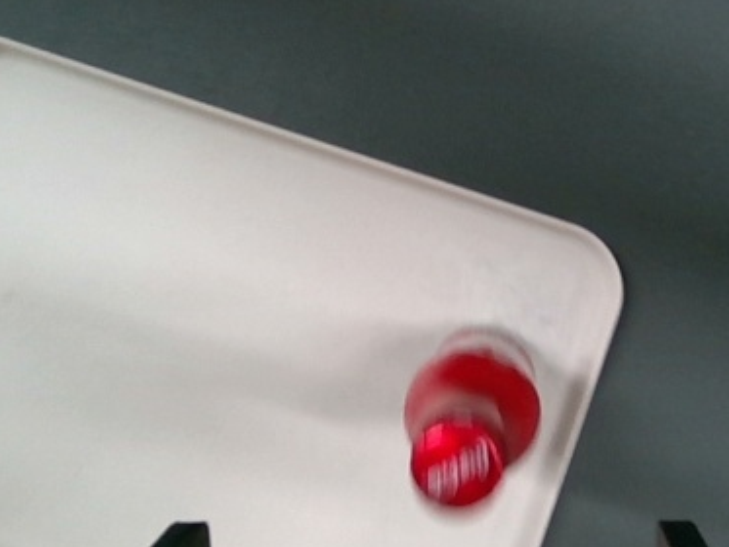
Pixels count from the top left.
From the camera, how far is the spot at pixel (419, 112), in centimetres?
Around 39.0 centimetres.

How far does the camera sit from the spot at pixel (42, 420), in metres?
Around 0.426 metres.

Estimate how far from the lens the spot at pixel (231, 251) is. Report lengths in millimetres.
Around 407 millimetres.

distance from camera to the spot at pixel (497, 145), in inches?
Around 15.1 inches.

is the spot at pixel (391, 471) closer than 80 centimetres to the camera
Yes.

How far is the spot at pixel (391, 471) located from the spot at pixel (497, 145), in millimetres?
Around 178 millimetres.

